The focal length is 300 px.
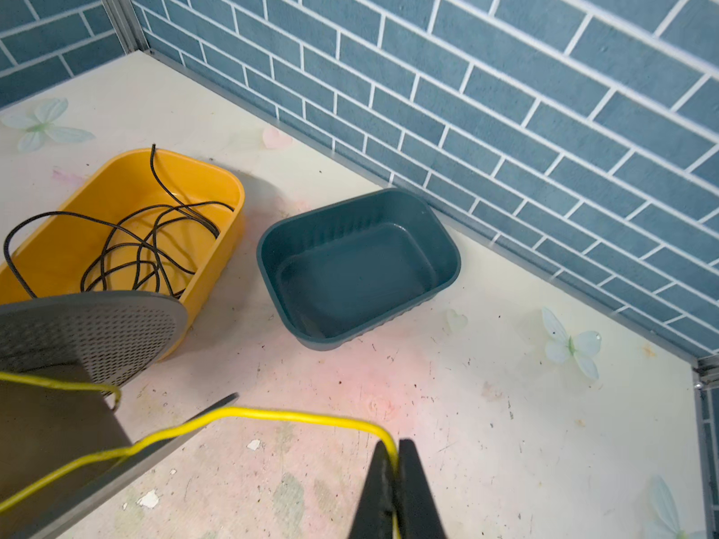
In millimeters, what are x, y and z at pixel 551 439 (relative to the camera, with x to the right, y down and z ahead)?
(249, 206, 361)

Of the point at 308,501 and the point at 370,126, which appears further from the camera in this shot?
the point at 370,126

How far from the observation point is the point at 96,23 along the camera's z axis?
0.616 m

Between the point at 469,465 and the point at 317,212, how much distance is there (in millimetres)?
345

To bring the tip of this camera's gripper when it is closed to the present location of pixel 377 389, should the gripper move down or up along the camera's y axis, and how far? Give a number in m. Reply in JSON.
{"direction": "down", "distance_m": 0.085}

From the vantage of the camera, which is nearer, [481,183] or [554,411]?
[554,411]

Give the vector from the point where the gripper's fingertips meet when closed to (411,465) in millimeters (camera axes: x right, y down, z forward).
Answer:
(5, -5, -14)

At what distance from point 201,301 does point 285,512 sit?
23.3cm

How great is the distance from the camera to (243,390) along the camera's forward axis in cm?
35.3

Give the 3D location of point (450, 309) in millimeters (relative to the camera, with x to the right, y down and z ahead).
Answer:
(138, 56, 436)

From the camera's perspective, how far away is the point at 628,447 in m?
0.365

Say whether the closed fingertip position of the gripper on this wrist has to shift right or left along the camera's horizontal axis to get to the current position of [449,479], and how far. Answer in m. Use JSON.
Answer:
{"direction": "right", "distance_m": 0.094}

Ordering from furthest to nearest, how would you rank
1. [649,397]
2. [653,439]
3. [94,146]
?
1. [94,146]
2. [649,397]
3. [653,439]

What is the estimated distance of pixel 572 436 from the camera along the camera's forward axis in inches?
14.38

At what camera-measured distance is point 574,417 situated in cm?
37.8

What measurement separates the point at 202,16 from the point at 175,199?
32.0 cm

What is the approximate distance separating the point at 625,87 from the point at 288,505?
1.768ft

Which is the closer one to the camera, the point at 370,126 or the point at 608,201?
the point at 608,201

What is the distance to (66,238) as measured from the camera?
37.4 cm

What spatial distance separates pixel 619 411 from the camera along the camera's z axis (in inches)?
15.29

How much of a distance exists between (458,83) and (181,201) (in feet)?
1.352

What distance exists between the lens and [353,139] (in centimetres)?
55.6

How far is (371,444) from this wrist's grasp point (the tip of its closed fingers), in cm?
28.1

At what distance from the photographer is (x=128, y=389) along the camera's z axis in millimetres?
344

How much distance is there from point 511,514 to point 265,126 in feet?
2.138

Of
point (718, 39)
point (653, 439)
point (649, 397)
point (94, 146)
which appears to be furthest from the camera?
point (94, 146)

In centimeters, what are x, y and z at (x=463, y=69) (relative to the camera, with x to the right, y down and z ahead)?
(13.4, -23.6, 38.1)
